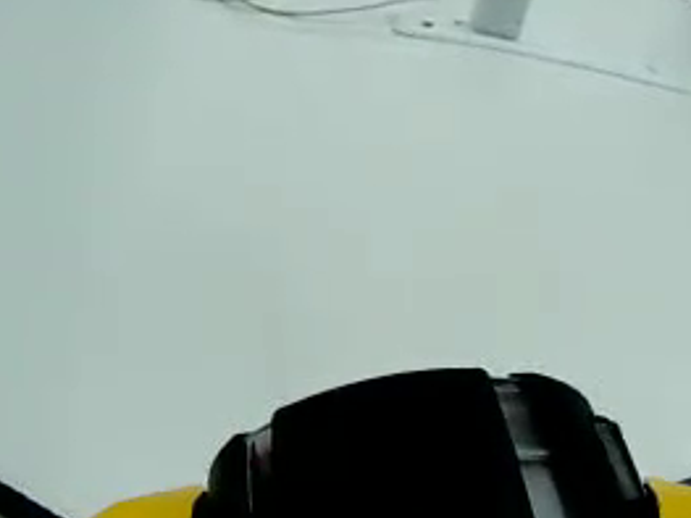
- How far back from the lens is the black tape measure case at column 416, row 506? Measure in centimetres. Number only.
= 7.3
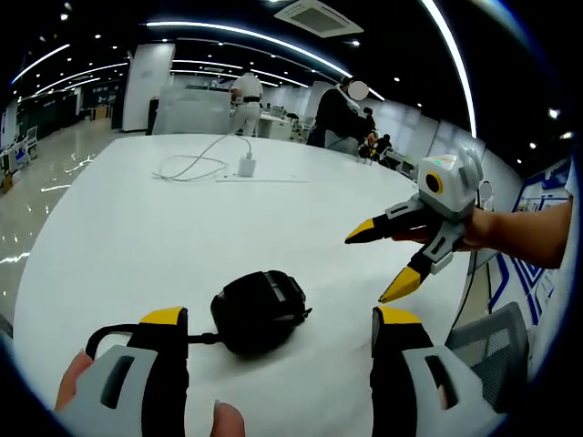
- How far back from the lens is the surface at column 414, row 106? Measure in centimetres. Number only.
= 392.0
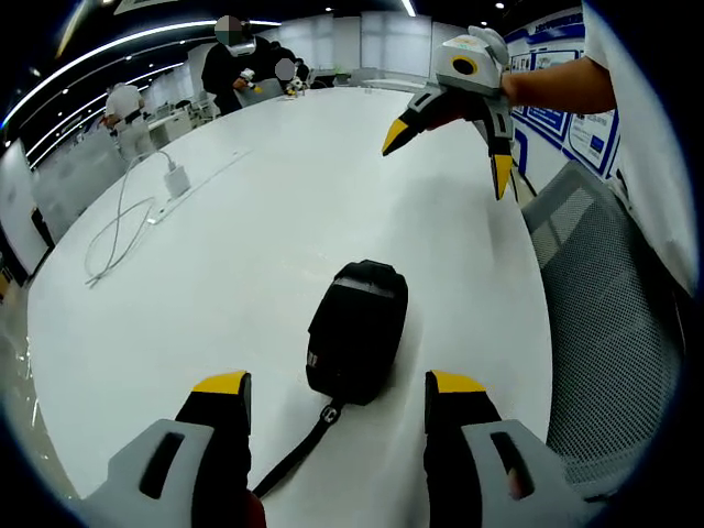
- How far back from the lens is the tape measure at column 358, row 325? Measure in centimetres. Number only.
= 10.9
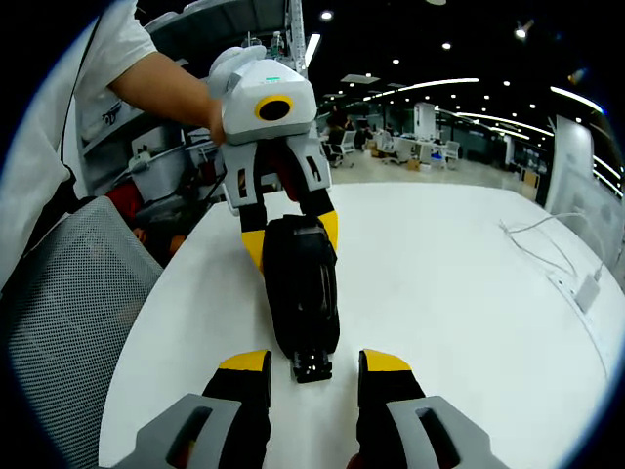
- How far back from the lens is the black tape measure at column 301, row 279? Measure in centimetres. Number only.
= 12.0
